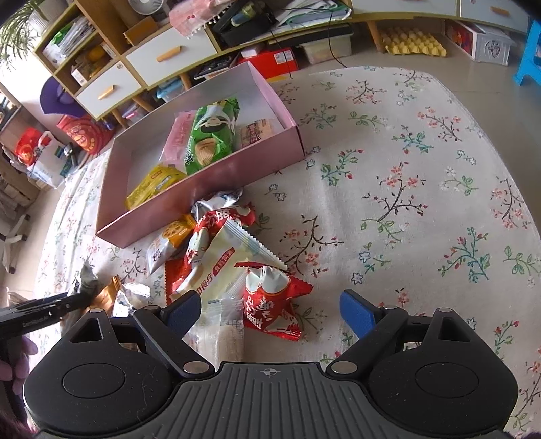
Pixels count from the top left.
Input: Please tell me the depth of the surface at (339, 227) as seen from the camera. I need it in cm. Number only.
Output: 20.6
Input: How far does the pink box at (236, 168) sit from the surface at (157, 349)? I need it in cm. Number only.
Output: 19.8
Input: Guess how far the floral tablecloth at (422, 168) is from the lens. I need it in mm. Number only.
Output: 201
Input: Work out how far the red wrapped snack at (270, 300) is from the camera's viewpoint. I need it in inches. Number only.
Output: 6.2
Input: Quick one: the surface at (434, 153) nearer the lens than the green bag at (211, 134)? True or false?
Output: True
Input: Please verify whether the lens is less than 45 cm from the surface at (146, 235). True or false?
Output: True
